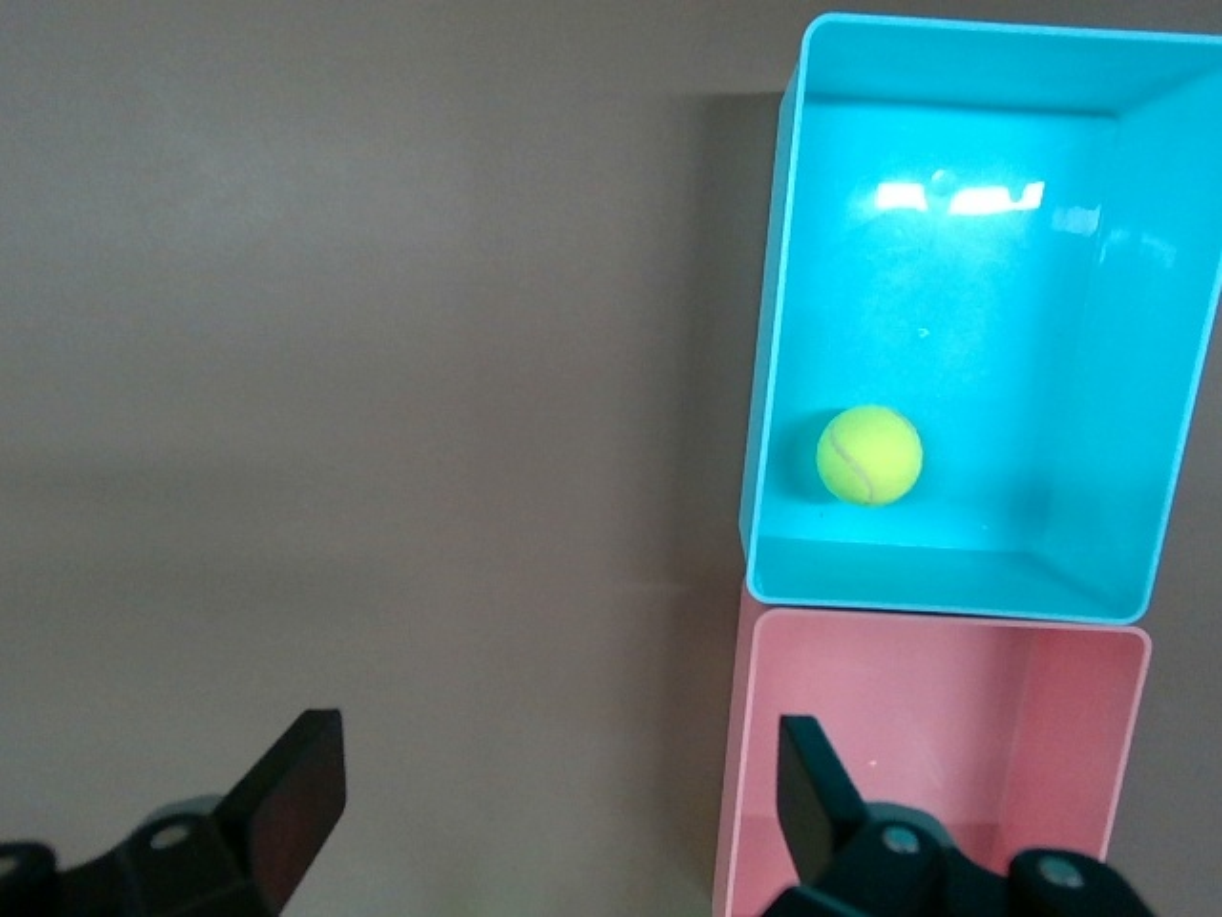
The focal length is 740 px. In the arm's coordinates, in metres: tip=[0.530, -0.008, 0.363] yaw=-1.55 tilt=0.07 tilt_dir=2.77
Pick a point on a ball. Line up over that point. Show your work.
Ball: at (871, 453)
Going straight down, the gripper lands at: (608, 454)
Gap right in the picture ≈ 0.164 m
Gap up in the picture ≈ 0.010 m
Picture right, in the arm's axes = (cos(yaw), sin(yaw)) = (cos(-1.55), sin(-1.55)) = (0.021, -1.000)
Picture up, in the arm's axes = (-sin(yaw), cos(yaw)) = (1.000, 0.021)
Move = gap right × picture right + gap up × picture up = 0.164 × (0.021, -1.000) + 0.010 × (1.000, 0.021) = (0.013, -0.164) m
Goal = tip + move = (0.530, -0.008) + (0.013, -0.164) = (0.543, -0.172) m
Distance to move = √(0.013² + (-0.164)²) = 0.165 m
Lined up before the move (within 0.02 m)? 0.165 ≥ 0.02, so no
